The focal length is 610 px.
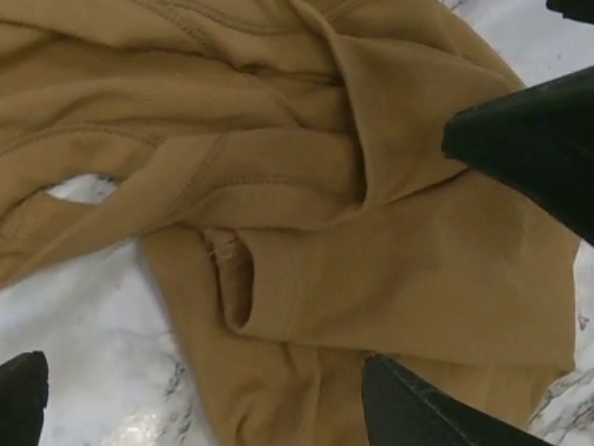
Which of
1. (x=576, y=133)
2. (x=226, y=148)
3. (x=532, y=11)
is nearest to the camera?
(x=576, y=133)

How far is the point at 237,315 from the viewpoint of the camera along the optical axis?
0.252 meters

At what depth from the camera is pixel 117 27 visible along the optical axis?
0.735ft

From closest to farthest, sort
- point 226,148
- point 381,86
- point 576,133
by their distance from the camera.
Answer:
point 576,133, point 226,148, point 381,86

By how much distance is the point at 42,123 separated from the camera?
0.734 ft

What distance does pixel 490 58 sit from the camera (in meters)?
0.298

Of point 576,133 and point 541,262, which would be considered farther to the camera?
point 541,262

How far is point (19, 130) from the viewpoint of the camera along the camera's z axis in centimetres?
22.1

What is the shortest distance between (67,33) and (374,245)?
15.0 centimetres

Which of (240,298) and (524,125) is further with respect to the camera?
(240,298)

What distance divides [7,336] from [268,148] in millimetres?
131

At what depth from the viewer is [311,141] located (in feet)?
0.855

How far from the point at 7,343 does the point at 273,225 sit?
119 mm

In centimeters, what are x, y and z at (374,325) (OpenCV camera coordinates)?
(3.3, 4.4, 26.3)

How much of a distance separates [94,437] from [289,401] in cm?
8.6

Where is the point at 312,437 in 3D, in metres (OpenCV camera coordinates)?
(0.007, 0.093, 0.259)

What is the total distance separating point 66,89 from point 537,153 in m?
0.158

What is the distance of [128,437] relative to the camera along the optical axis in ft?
0.823

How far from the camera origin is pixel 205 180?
0.238 metres

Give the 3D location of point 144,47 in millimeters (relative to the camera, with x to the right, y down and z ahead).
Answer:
(-58, -66, 235)

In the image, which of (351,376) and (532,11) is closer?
(351,376)

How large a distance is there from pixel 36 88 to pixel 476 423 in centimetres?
19.5

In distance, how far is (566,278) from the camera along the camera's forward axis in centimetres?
29.2
